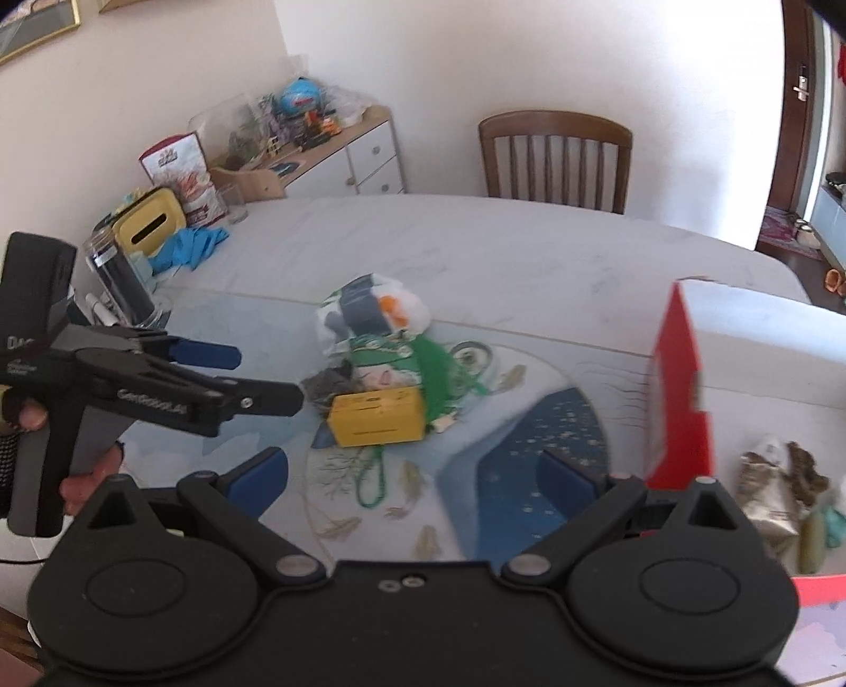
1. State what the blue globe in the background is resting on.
The blue globe is on top of the cabinet with white drawers.
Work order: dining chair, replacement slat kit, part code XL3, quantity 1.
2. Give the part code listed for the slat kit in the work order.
The part code for the slat kit is XL3.
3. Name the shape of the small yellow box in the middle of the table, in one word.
Rectangular
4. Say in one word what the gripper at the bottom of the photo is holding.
Nothing
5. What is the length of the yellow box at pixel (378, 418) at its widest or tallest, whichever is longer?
Around 0.08 meters, longest side.
